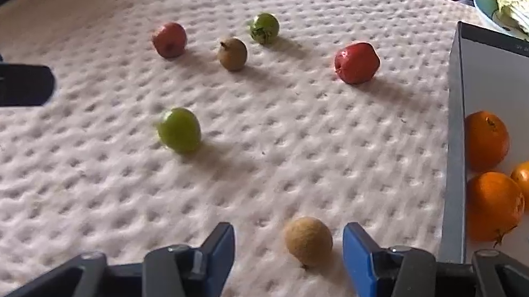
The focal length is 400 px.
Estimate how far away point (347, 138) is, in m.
0.272
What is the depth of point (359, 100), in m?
0.306
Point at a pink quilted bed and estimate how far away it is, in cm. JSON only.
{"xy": [68, 180], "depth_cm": 22.7}
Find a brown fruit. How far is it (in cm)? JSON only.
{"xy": [309, 240], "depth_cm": 18.7}
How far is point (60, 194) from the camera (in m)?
0.217
